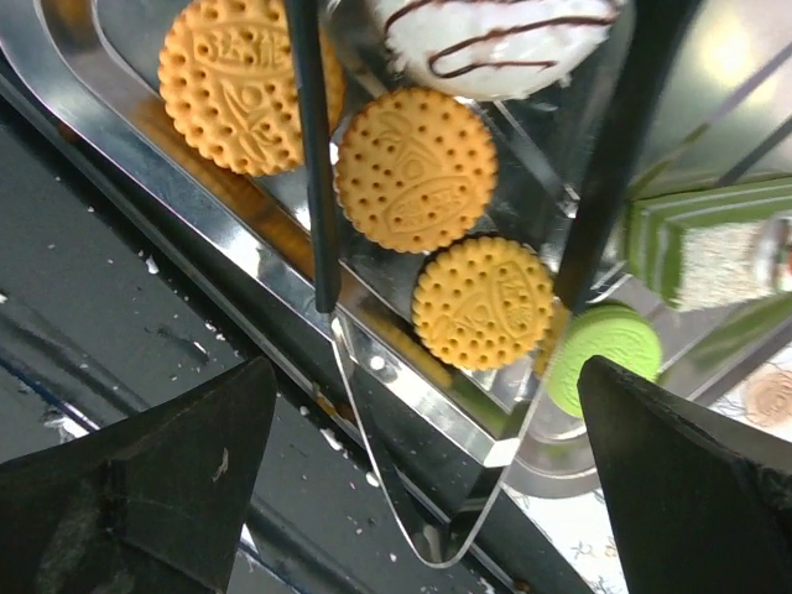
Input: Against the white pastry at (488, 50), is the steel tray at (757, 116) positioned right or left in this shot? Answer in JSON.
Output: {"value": "right"}
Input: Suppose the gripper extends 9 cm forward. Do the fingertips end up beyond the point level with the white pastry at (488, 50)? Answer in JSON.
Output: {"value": true}
